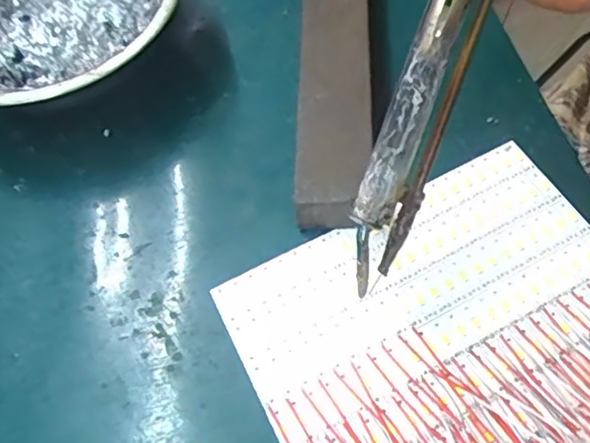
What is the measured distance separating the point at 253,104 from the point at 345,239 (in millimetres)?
84

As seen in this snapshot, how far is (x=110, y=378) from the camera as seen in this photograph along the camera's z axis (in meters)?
0.223

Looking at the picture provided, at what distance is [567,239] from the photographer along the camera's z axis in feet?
0.741

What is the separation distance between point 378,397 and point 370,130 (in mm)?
106

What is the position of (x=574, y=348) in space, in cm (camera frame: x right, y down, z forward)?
(9.9, 4.5, 20.5)

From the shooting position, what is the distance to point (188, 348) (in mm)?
225

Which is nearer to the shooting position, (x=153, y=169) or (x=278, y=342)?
(x=278, y=342)

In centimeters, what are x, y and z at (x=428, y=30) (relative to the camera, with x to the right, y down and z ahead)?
(4.2, -5.9, 18.3)

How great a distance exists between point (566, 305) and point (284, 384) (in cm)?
10.7

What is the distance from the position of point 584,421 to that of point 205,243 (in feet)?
0.506

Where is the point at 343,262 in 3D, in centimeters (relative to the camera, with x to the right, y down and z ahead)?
(1.9, 1.6, 23.4)

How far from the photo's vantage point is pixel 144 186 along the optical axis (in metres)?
0.264

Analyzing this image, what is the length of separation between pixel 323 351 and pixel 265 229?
58 mm

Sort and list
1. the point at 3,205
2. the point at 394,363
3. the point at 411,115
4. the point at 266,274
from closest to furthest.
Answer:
1. the point at 411,115
2. the point at 394,363
3. the point at 266,274
4. the point at 3,205

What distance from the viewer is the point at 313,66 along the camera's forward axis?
0.263m

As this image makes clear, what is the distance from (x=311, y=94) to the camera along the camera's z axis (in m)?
0.255

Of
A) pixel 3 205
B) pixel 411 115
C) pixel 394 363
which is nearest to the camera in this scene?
pixel 411 115

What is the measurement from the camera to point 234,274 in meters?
0.239

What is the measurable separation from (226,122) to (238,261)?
0.071 metres

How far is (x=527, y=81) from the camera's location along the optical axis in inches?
10.73

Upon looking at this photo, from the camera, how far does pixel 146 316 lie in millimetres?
234

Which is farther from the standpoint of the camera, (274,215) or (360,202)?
(274,215)

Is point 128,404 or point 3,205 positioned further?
point 3,205
